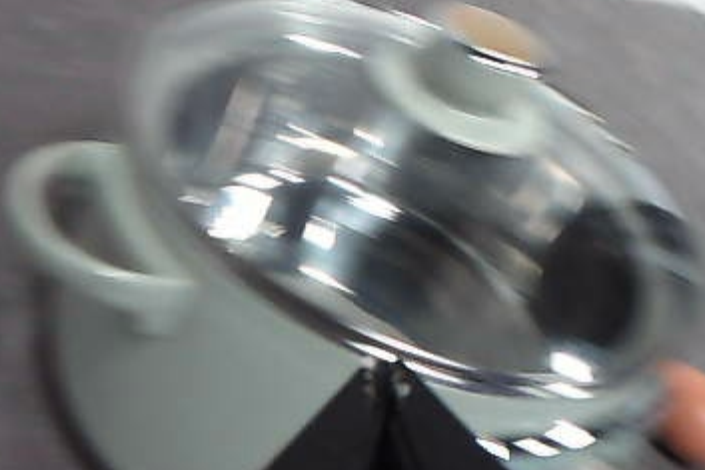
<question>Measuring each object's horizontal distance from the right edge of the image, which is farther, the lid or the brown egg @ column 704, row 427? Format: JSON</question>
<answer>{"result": "the lid"}</answer>
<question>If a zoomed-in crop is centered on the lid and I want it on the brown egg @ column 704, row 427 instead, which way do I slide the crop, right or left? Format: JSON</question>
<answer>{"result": "right"}</answer>
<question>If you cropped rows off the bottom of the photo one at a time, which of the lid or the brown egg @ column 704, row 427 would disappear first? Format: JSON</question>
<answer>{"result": "the brown egg"}</answer>
